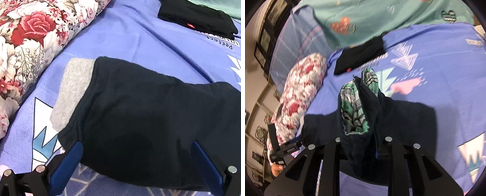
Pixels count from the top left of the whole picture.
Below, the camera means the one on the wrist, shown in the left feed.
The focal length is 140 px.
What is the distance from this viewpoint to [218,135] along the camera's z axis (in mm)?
128

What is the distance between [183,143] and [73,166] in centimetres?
10.8

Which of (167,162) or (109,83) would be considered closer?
(167,162)

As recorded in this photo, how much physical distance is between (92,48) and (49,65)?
0.290ft

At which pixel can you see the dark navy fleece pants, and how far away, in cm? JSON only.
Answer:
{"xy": [158, 117], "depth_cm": 14.3}

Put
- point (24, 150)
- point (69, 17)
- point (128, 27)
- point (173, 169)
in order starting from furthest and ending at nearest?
point (128, 27) > point (69, 17) > point (24, 150) > point (173, 169)

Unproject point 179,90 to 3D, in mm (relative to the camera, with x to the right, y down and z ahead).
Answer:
(78, -10, 165)

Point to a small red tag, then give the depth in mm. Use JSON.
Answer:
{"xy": [191, 25], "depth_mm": 290}

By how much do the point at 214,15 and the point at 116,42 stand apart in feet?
1.144

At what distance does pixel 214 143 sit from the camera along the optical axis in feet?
0.406

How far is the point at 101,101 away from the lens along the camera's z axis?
144 millimetres

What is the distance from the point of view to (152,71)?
0.560ft

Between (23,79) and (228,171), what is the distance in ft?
0.776

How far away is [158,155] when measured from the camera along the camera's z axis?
12.0 centimetres

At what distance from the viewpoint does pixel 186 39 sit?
27.3 cm

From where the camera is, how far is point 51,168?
0.071 metres

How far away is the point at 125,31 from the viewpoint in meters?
0.287

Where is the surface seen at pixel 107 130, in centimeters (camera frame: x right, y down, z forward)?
(-1.4, 3.3, 13.5)

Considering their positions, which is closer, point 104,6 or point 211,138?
point 211,138
